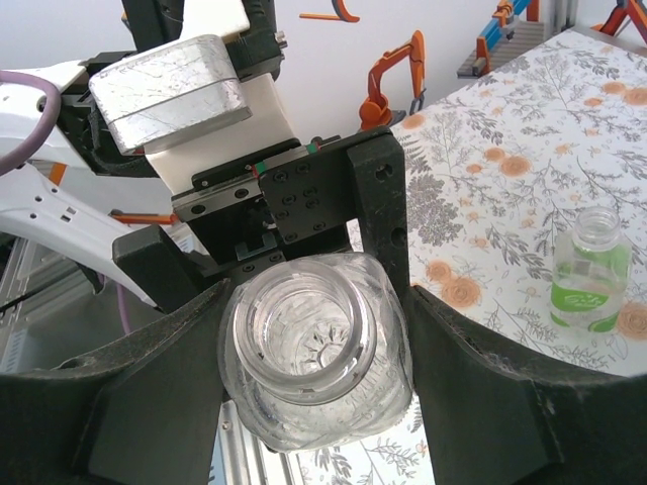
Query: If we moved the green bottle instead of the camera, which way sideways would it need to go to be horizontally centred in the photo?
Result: left
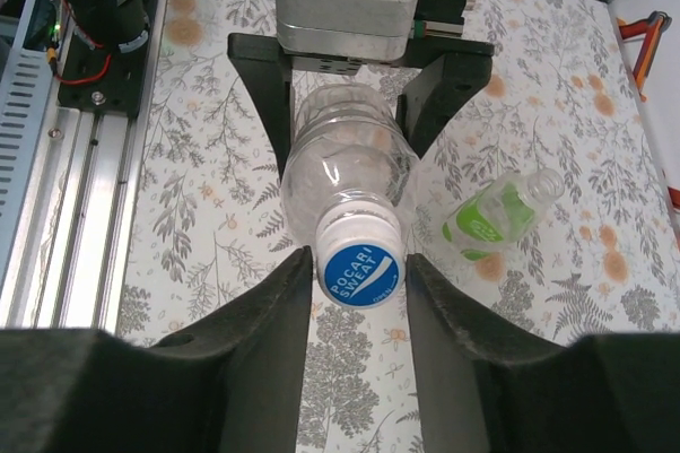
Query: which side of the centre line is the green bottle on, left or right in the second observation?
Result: right
